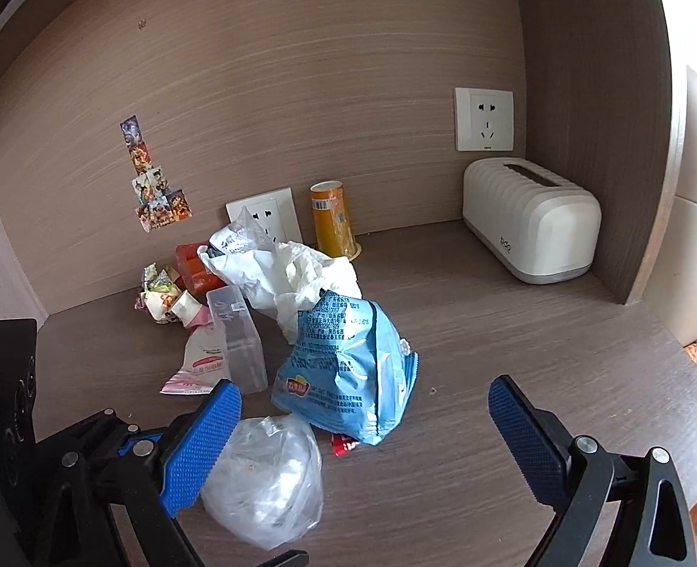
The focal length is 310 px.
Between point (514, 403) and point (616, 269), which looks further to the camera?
point (616, 269)

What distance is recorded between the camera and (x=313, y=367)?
0.541 feet

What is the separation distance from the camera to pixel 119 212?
345 mm

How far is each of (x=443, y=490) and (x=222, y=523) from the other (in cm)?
12.8

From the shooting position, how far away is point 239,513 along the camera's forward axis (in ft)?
0.39

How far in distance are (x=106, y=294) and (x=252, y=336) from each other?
417 mm

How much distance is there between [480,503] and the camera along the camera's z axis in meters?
0.13

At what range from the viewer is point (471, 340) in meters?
0.24

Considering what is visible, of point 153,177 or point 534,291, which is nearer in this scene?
point 534,291

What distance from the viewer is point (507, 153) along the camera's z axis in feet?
1.16

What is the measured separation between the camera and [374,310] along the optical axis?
177mm

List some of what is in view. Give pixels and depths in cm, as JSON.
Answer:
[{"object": "brown wood-grain desk", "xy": [541, 369], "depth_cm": 19.6}]

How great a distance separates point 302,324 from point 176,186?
30.3cm

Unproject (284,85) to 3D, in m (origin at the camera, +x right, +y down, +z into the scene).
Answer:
(-0.075, -0.227, 0.294)

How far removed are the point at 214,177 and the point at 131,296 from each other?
234 millimetres

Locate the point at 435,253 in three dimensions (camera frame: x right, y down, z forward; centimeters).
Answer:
(10.1, -3.6, 35.1)

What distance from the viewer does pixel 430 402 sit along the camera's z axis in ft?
0.65

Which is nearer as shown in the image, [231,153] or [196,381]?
[196,381]
